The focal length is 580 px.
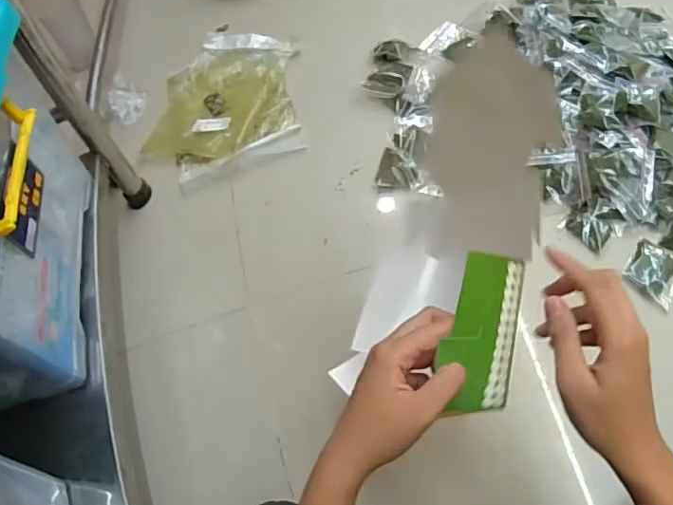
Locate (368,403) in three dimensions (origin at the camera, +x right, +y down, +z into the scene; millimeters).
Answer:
(19, 94, 360)

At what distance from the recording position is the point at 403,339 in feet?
1.250

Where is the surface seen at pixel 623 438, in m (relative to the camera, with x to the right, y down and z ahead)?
(0.170, 0.111, 0.306)

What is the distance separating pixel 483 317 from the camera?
1.245 ft

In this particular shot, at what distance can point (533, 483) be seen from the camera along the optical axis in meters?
0.592

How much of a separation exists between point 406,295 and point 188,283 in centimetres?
33.9

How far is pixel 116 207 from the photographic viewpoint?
84.4cm

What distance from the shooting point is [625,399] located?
0.311 m

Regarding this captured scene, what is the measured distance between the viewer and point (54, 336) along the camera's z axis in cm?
54.3

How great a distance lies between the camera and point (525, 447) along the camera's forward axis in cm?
60.4

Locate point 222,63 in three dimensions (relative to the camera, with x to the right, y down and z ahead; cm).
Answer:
(-20.6, -31.5, 93.5)

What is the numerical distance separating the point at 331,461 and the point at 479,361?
121 mm

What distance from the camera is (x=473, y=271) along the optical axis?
373mm

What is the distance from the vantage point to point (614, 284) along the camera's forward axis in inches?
13.47
